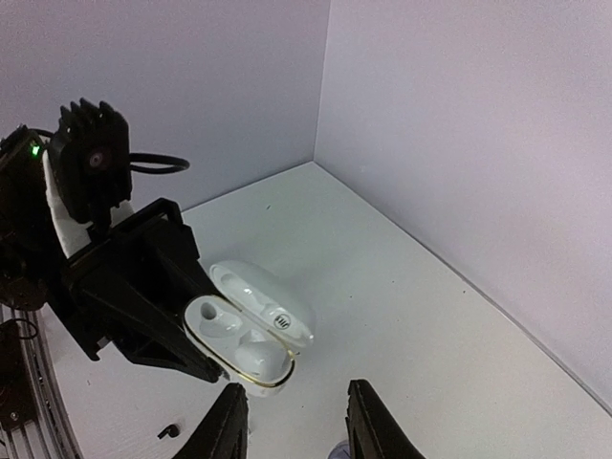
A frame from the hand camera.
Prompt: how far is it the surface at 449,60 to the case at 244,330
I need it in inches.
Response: About 20.7 in apart.

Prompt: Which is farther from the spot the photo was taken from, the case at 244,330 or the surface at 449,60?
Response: The more distant is the surface at 449,60.

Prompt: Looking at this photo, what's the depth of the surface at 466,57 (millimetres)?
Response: About 426 mm.

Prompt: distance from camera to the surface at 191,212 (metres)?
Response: The surface at 191,212 sits about 0.671 m away.

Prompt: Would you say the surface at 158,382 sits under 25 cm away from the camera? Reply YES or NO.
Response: NO

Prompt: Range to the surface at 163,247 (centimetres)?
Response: Roughly 16.8 cm.

